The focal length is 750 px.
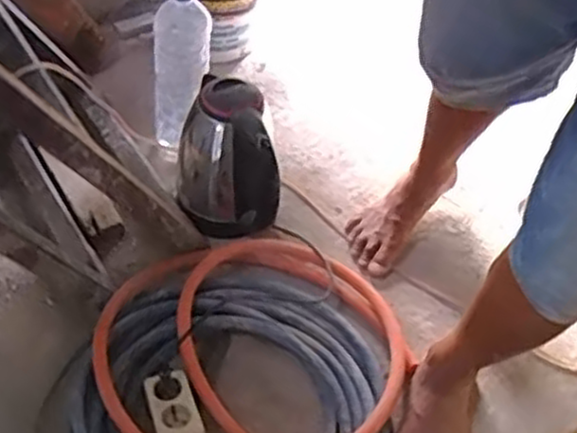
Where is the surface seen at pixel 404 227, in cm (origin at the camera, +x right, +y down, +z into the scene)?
(16.5, 1.7, 113.1)

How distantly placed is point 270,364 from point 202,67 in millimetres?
449

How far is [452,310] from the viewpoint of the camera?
1.08 metres

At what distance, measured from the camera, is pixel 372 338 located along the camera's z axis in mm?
1055

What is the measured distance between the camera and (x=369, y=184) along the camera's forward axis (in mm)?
1247

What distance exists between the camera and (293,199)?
1202 millimetres

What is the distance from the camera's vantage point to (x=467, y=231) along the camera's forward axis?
3.884 feet

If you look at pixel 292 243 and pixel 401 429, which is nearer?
pixel 401 429

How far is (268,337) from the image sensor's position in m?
1.02

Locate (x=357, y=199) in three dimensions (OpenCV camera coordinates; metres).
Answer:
(0.107, -0.027, 1.222)

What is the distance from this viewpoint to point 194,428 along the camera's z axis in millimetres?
900

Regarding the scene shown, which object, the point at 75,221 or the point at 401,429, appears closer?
the point at 401,429

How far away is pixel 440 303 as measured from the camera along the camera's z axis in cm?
108.9

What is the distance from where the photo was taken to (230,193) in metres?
1.08

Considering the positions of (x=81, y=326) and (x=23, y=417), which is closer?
(x=23, y=417)

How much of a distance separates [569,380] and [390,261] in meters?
0.28

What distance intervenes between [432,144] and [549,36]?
14.76 inches

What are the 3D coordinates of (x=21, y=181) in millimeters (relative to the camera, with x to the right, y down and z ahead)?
(-432, -57, 1161)

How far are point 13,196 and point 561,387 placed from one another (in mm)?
841

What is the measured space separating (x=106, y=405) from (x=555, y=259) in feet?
1.73

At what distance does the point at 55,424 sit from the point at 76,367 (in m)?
0.09
